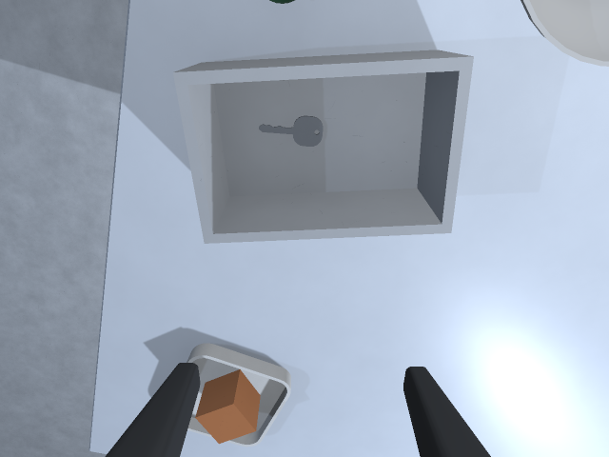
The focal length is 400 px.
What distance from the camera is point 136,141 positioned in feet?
1.091

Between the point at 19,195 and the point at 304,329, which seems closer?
the point at 304,329

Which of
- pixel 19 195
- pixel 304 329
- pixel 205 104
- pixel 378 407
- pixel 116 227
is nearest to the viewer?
pixel 205 104

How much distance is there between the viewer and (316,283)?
15.54 inches

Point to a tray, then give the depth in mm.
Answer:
(263, 386), 453 mm

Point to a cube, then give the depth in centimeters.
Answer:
(228, 407), 40.3 centimeters

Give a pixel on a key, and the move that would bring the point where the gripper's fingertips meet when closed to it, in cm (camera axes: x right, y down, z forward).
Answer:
(300, 130), offset (-0.3, -12.8, 18.5)

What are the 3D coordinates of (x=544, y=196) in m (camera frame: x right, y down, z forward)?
(0.210, -0.028, 0.353)

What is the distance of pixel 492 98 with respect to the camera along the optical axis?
0.317 m

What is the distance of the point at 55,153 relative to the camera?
1.005m

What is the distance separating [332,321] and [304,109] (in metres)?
0.214

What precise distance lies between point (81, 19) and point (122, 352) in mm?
783

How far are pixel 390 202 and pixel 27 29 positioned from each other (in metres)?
0.967

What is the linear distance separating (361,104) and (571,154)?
18.3 cm

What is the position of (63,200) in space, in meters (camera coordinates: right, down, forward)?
(-0.634, -0.074, 1.062)

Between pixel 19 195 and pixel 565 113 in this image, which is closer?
pixel 565 113

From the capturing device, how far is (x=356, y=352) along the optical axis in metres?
0.435

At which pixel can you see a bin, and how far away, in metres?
[357, 159], 0.336 metres

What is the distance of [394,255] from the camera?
0.381m

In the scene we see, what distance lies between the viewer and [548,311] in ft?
1.344

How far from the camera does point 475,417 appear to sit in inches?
18.89
